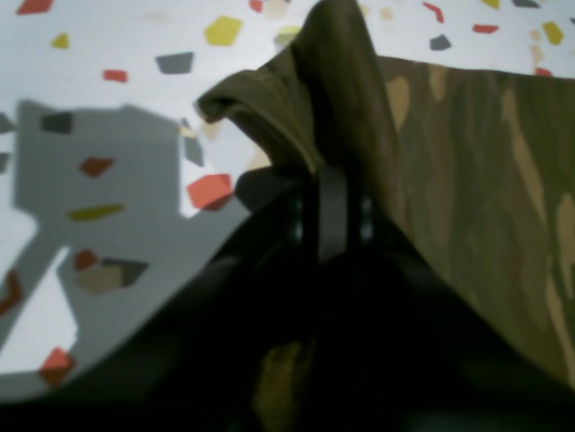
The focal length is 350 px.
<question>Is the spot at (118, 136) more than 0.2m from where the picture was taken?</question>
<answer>no</answer>
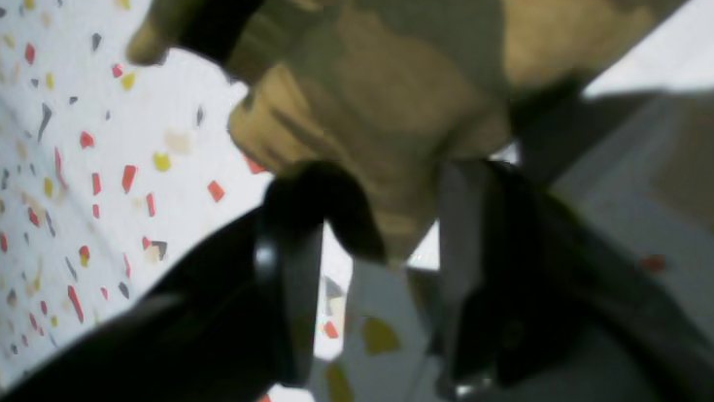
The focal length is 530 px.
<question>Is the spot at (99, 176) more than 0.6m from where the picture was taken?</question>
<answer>no</answer>
